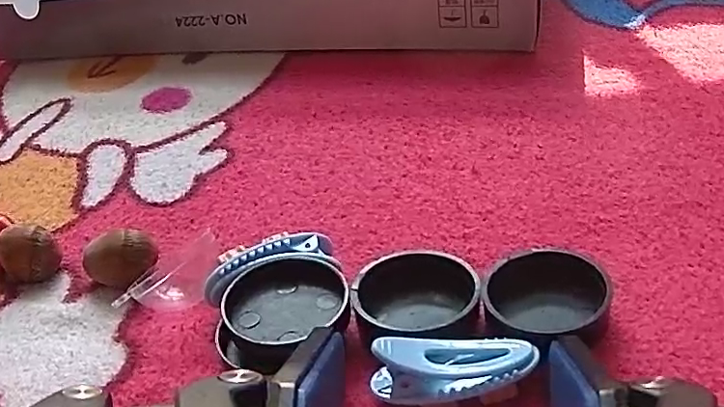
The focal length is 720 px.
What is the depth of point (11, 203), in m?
0.241
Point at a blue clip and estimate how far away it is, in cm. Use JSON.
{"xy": [424, 369], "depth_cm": 15.9}
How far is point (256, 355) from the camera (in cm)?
16.8
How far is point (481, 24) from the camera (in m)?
0.308
